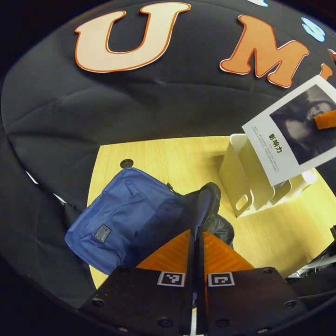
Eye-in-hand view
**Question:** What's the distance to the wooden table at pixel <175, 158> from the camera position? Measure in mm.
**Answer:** 632 mm

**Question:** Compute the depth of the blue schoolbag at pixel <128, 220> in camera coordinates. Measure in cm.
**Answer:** 34.0 cm

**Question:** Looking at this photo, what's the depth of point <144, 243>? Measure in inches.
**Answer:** 11.9 in

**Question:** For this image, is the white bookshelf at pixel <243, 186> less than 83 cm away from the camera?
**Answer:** yes

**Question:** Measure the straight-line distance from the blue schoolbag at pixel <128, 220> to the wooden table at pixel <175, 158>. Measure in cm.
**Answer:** 37.2 cm

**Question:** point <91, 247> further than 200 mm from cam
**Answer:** yes

